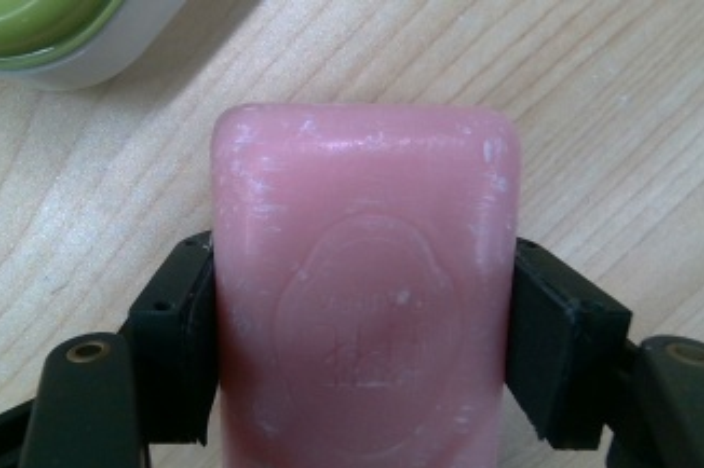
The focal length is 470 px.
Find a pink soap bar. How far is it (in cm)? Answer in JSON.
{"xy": [366, 190], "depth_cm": 6.5}
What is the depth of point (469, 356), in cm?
7.2
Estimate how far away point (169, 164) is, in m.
0.100
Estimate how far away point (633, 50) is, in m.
0.100
